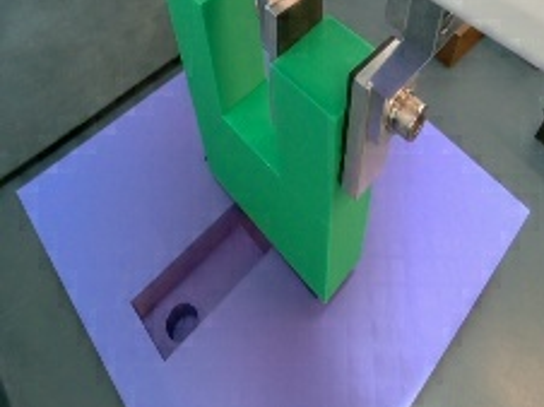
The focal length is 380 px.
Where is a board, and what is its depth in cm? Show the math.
Position in the image: (422, 340)
Edges: (53, 165), (420, 392)
Size in pixels = √((420 - 53)² + (392 - 165)²) = 432 px
Physical size ≈ 24.3 cm
Distance from the camera = focal length · physical size / size in pixels = 380 · 24.3 / 432 = 21.4 cm
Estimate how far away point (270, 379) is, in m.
0.189
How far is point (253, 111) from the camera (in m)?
0.191
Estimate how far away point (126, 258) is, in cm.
21.5
